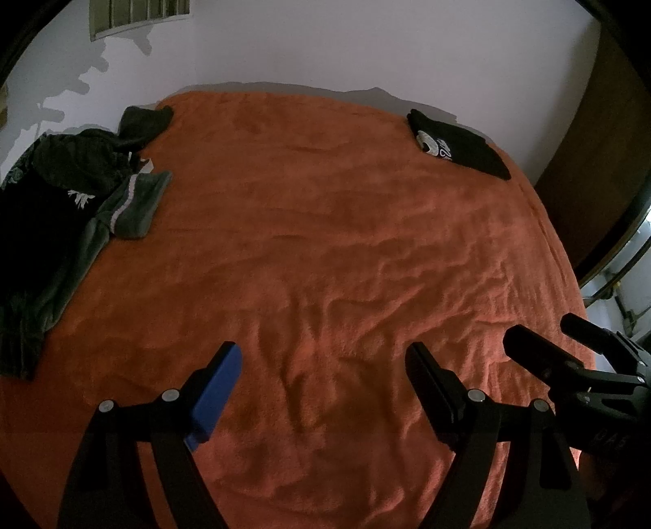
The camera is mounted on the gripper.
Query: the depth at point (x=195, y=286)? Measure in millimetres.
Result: 331 millimetres
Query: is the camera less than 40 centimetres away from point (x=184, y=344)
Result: Yes
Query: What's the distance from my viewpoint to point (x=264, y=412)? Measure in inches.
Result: 10.4 inches
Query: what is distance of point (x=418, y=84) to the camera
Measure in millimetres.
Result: 775 millimetres
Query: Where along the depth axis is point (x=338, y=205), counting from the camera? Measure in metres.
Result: 0.452 metres
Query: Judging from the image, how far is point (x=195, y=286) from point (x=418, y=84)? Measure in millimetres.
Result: 1102 millimetres
